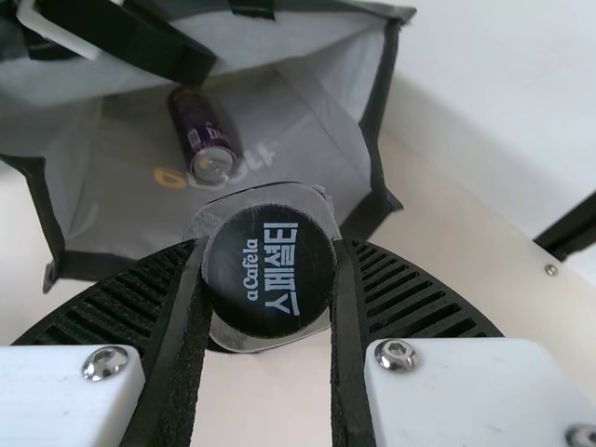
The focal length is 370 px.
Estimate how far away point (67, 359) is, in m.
0.063
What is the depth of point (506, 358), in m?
0.063
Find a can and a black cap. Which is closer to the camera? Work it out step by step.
Can: pixel (209, 157), depth: about 41.6 cm
Black cap: pixel (270, 258), depth: about 9.8 cm
Comparison: 9.8 < 41.6
Closer: black cap
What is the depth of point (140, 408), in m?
0.061
